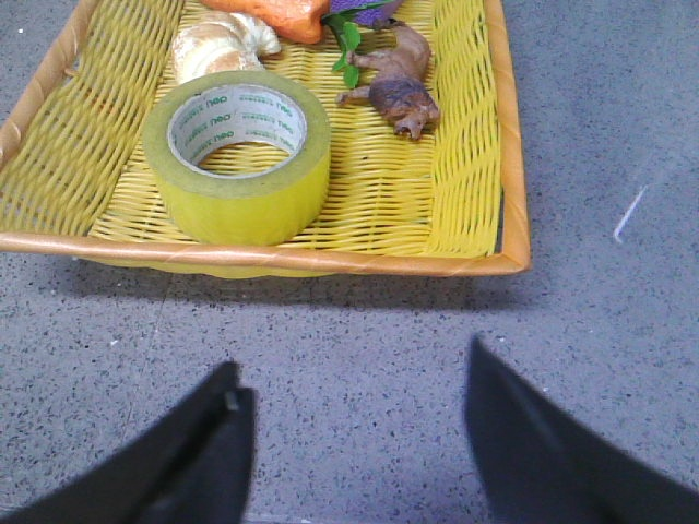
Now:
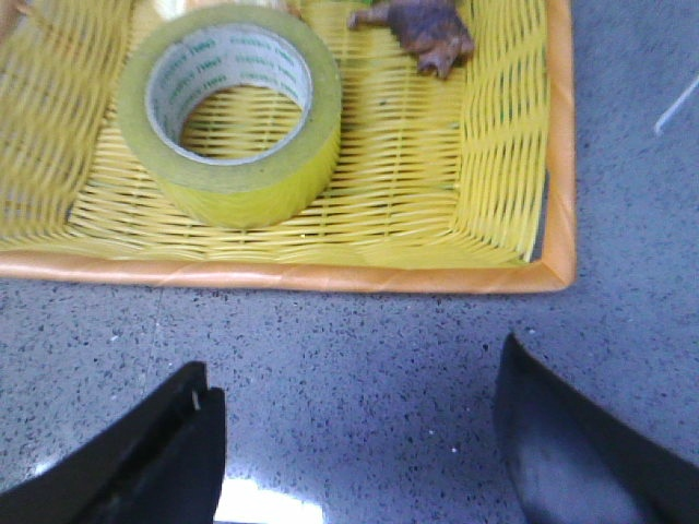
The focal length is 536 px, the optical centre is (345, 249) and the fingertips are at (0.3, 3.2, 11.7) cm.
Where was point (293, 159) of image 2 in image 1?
[289, 176]
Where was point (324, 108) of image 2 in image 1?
[316, 141]
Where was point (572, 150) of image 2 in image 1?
[521, 169]
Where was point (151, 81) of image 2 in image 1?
[172, 120]
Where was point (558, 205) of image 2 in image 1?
[512, 210]
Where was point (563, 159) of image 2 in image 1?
[514, 176]
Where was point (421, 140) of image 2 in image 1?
[397, 185]
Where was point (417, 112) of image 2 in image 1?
[394, 165]
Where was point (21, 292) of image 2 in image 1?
[31, 302]
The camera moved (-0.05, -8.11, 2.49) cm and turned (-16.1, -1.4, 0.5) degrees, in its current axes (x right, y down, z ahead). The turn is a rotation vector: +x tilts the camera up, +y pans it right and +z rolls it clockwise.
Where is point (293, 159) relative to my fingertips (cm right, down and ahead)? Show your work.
Match in image 1: (289, 176)
Lens distortion: small
With the camera's turn undone = (289, 176) rotated by (16.1, 1.4, -0.5) degrees = (297, 13)
Disparity in y = 13 - 159 = -146 px
Pixels from centre = 13 - 249 = -236 px
Depth = (focal length · move down - pixels from centre · move ahead) / disparity = (536 · (-8.11) - (-236) · 2.49) / (-146) = (-4346.96 - (-587.64)) / (-146) = -3759.32 / (-146) = 25.7 cm
Right of the camera = (x - centre x) · depth / focal length = (293 - 345) · 25.7 / 536 = -2.5 cm
Down from the camera = (y - centre y) · depth / focal length = (159 - 249) · 25.7 / 536 = -4.3 cm
From the fingertips = (right, down, depth) - fingertips = (-2.5, -4.3, 25.7) - (0.3, 3.2, 11.7) = (-2.8, -7.5, 14.0) cm
Between the fingers? no
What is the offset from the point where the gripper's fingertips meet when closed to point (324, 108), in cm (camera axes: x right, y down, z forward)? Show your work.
Match in image 1: (316, 141)
Lens distortion: small
With the camera's turn undone = (316, 141) rotated by (16.1, 1.4, -0.5) degrees = (325, -29)
Disparity in y = -29 - 108 = -137 px
Pixels from centre = -29 - 249 = -278 px
Depth = (focal length · move down - pixels from centre · move ahead) / disparity = (536 · (-8.11) - (-278) · 2.49) / (-137) = (-4346.96 - (-692.22)) / (-137) = -3654.74 / (-137) = 26.7 cm
Right of the camera = (x - centre x) · depth / focal length = (324 - 345) · 26.7 / 536 = -1.0 cm
Down from the camera = (y - centre y) · depth / focal length = (108 - 249) · 26.7 / 536 = -7.0 cm
From the fingertips = (right, down, depth) - fingertips = (-1.0, -7.0, 26.7) - (0.3, 3.2, 11.7) = (-1.3, -10.2, 15.0) cm
Between the fingers? no
